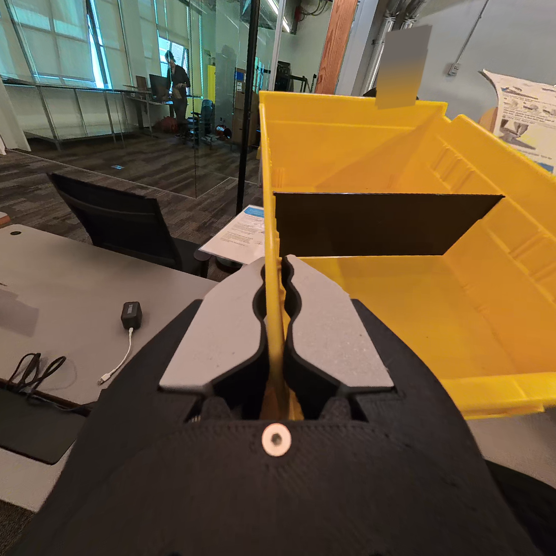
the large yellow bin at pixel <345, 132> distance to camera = 10.8 inches
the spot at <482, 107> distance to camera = 138.3 inches
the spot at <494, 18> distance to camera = 118.9 inches
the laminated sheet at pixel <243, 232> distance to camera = 20.6 inches
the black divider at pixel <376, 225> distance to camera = 8.2 inches
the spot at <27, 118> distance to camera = 140.5 inches
